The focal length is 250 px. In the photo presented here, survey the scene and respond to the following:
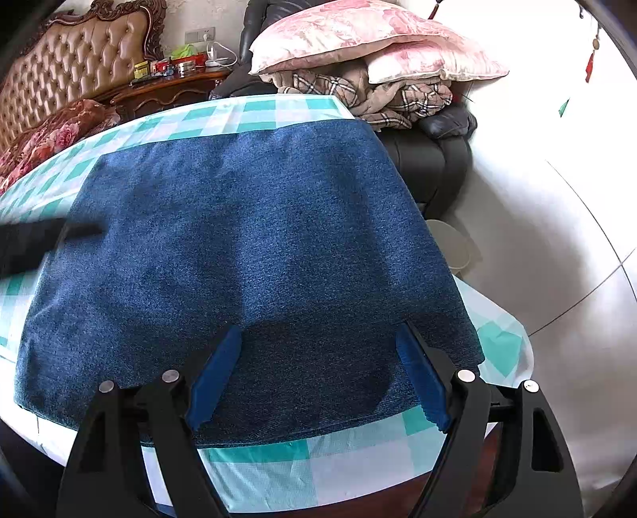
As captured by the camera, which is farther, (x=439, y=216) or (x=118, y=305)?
(x=439, y=216)

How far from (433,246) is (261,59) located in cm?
65.1

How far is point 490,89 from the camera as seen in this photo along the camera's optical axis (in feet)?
1.776

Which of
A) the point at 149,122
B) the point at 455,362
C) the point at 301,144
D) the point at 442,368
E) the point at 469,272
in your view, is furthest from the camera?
the point at 469,272

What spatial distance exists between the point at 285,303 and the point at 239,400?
53mm

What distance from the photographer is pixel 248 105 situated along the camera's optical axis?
36.6 centimetres

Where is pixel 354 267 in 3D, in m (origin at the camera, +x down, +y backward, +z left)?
(0.002, -0.134, -0.019)

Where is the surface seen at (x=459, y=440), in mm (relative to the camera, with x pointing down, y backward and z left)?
(47, -45, -37)

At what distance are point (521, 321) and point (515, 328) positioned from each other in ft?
2.067

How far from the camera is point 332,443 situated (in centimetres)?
10.9

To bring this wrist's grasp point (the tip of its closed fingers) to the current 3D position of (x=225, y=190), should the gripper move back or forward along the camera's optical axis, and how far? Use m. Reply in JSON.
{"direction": "forward", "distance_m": 0.036}

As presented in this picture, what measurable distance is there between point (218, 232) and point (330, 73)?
2.295 ft

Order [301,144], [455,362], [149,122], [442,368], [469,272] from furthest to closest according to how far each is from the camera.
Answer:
[469,272] → [149,122] → [301,144] → [455,362] → [442,368]

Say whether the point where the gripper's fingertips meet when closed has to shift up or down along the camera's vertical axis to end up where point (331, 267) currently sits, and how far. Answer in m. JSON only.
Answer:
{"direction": "up", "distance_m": 0.035}

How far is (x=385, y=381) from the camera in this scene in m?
0.100

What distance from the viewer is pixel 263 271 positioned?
0.431 ft

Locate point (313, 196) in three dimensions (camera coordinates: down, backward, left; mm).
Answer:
(-44, -158, 4)

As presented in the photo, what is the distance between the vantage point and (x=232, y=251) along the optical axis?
13.7 centimetres

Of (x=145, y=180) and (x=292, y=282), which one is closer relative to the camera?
(x=292, y=282)

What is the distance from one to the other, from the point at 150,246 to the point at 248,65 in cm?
101.9

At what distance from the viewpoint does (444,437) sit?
0.111 meters

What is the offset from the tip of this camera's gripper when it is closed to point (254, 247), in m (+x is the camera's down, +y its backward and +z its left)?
(-0.046, -0.010, 0.040)

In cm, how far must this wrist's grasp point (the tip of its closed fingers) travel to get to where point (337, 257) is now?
4.2

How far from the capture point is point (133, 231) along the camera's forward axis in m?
0.142

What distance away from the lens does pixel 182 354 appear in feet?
0.330

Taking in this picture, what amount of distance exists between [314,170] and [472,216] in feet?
2.872

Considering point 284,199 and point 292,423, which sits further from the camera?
point 284,199
